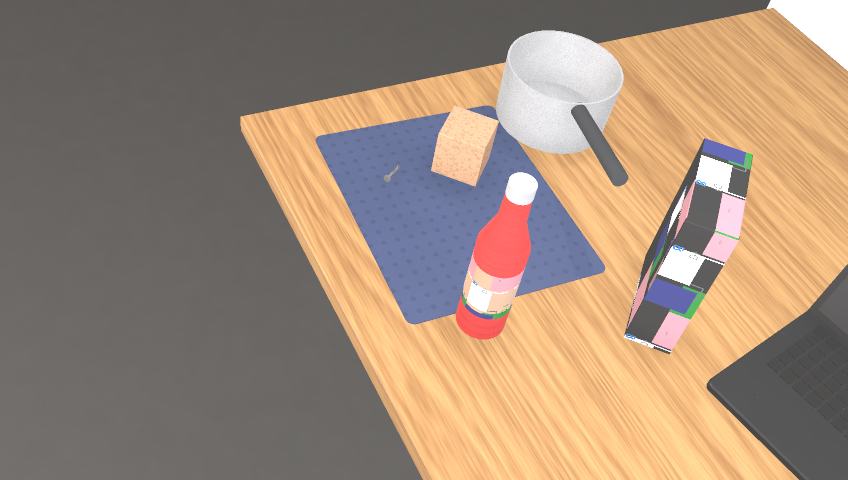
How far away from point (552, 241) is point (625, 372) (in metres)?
0.21

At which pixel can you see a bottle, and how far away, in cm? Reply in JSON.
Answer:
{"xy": [498, 262], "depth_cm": 93.9}

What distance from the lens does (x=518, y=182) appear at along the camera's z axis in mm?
890

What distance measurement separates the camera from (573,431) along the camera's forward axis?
977 mm

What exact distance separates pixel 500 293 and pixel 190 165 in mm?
1610

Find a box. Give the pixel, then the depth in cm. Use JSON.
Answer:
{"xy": [690, 245], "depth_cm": 94.0}

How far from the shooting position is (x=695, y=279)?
0.97m

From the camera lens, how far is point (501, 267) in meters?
0.94

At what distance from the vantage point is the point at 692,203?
0.94 meters

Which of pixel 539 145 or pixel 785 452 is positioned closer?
pixel 785 452

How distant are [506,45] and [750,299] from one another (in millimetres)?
1973

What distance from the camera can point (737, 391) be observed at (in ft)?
3.38

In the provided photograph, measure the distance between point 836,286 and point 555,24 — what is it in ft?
7.08

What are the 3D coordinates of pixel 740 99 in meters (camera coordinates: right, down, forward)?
(0.515, -0.229, 1.437)

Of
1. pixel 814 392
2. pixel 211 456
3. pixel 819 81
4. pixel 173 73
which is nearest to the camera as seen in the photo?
pixel 814 392

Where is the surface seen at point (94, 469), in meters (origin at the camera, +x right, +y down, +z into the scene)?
(-0.668, 0.465, 1.790)

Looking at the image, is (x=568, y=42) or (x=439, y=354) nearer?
(x=439, y=354)

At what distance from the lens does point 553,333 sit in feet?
3.49

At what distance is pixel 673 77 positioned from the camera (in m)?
1.45
